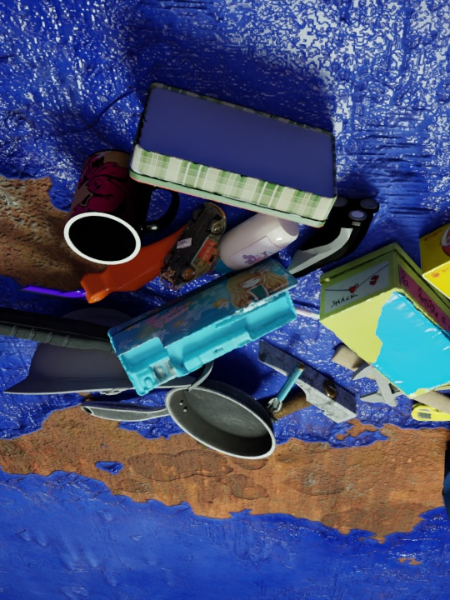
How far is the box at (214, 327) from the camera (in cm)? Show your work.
Edge pixels: (121, 364), (297, 282)
Real size ≈ 23.4 cm
Size in pixels = sqrt((297 - 121)^2 + (364 - 282)^2) = 194 px
Focal length ≈ 760 px
Distance = focal length * real size / size in pixels = 760 * 23.4 / 194 = 91.7 cm
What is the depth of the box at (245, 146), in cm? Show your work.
Edge pixels: (137, 130), (336, 185)
Real size ≈ 20.9 cm
Size in pixels = sqrt((336 - 137)^2 + (185 - 130)^2) = 206 px
Distance = focal length * real size / size in pixels = 760 * 20.9 / 206 = 77.1 cm
